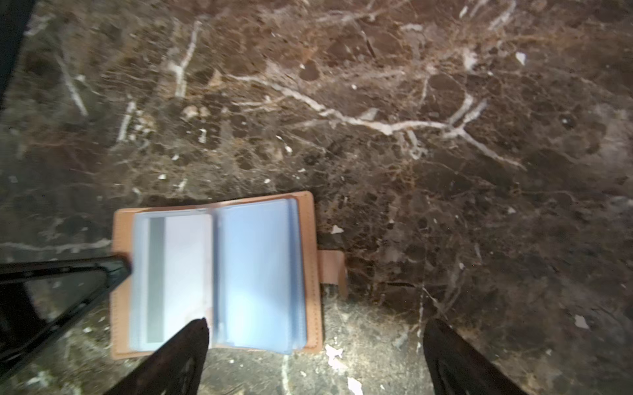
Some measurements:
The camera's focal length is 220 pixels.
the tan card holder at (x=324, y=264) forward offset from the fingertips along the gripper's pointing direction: 64 millimeters
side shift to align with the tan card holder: right: 9 millimeters
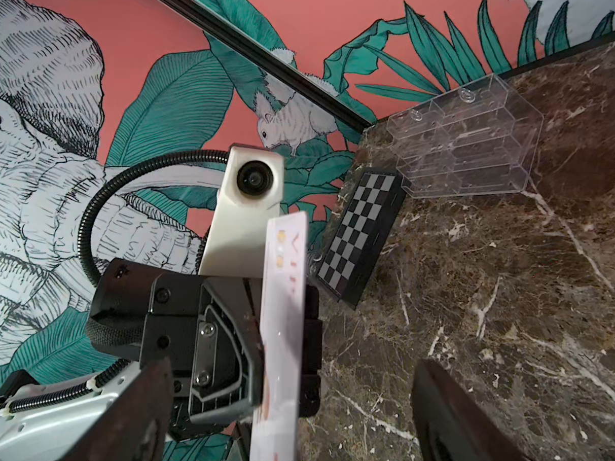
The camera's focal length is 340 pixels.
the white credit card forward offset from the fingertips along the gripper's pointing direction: 24 millimeters
